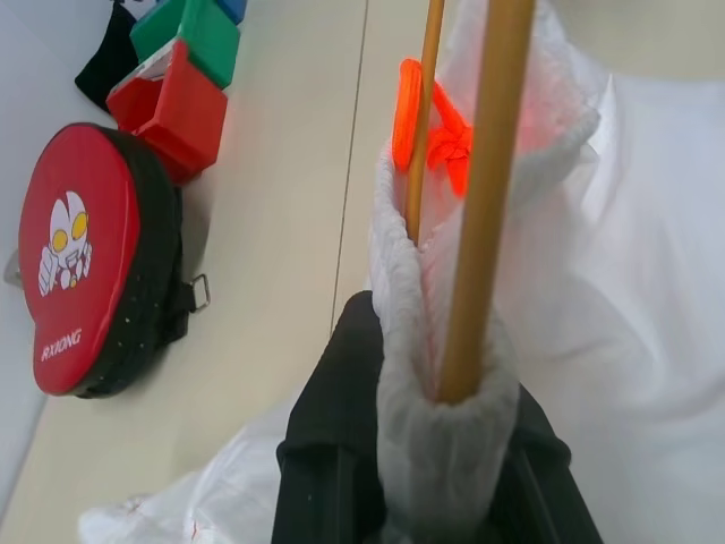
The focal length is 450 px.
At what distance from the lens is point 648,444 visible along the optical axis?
0.558ft

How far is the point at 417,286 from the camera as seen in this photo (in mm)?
72

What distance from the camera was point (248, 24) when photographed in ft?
1.898

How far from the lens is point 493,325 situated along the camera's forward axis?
7.0 centimetres

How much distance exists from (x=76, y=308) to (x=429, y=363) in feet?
1.272

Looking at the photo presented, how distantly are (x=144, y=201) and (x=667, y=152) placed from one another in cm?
35.1

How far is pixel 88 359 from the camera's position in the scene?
1.139 ft

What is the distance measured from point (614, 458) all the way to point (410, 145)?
15.4 cm

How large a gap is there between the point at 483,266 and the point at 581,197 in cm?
18.3

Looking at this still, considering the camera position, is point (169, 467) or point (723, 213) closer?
point (723, 213)

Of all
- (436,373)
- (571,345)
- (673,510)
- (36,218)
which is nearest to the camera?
(436,373)

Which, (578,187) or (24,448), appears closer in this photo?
(578,187)

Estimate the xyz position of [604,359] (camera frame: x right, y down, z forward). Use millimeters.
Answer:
(103, 36, 188)

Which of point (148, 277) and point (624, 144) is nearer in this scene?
point (624, 144)

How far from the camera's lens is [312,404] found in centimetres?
6.8

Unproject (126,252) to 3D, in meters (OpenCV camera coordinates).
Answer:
(-0.184, -0.017, 0.347)

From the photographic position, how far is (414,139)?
101 mm

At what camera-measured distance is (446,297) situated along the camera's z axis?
2.87 inches

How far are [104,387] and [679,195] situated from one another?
41.6 centimetres

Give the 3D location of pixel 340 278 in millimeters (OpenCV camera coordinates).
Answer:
(-15, 3, 307)

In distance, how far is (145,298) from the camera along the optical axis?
365mm

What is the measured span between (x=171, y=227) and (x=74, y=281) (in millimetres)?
95

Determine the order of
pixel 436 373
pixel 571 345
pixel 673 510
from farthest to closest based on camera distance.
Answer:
pixel 571 345 > pixel 673 510 > pixel 436 373
